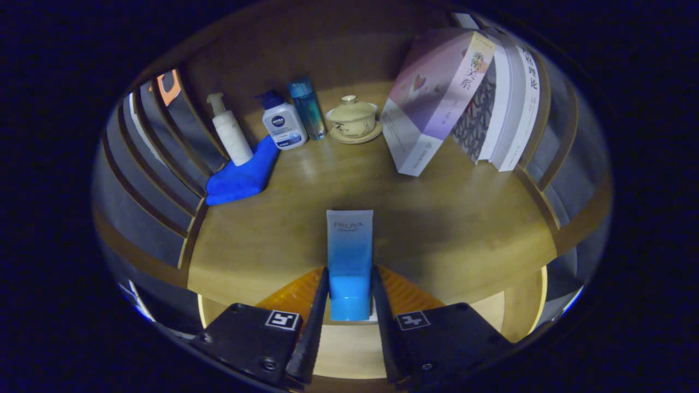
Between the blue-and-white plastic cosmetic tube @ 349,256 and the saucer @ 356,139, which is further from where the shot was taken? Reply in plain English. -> Between the saucer @ 356,139 and the blue-and-white plastic cosmetic tube @ 349,256, the more distant from the lens is the saucer.
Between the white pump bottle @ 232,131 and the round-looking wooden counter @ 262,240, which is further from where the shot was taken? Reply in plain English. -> Between the round-looking wooden counter @ 262,240 and the white pump bottle @ 232,131, the more distant from the lens is the white pump bottle.
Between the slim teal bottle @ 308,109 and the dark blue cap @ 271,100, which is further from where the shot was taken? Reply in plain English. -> Between the dark blue cap @ 271,100 and the slim teal bottle @ 308,109, the more distant from the lens is the slim teal bottle.
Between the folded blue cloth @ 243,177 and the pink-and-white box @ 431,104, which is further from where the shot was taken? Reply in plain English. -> Between the pink-and-white box @ 431,104 and the folded blue cloth @ 243,177, the more distant from the lens is the folded blue cloth.
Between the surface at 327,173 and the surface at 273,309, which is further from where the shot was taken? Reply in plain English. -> Between the surface at 273,309 and the surface at 327,173, the more distant from the lens is the surface at 327,173.
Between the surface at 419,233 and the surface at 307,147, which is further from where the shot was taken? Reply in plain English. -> Between the surface at 307,147 and the surface at 419,233, the more distant from the lens is the surface at 307,147.
